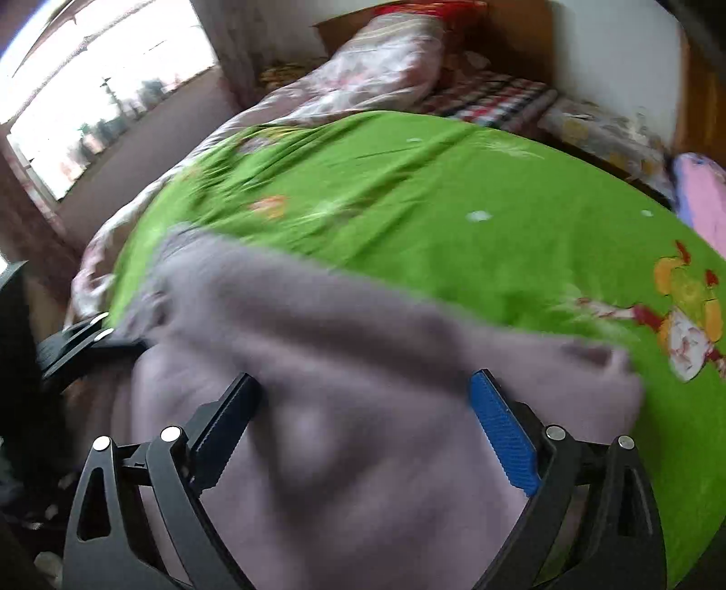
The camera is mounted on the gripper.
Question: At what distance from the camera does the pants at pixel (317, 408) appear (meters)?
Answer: Looks like 0.109 m.

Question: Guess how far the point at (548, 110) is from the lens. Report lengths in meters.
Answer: The point at (548, 110) sits about 0.681 m away.

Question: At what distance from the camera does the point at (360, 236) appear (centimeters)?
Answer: 22.4 cm.

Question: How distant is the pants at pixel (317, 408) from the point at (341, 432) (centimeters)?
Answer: I'd say 1.4 cm.

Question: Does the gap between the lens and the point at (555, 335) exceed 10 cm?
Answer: Yes

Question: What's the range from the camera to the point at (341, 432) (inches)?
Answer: The point at (341, 432) sits about 4.0 in away.

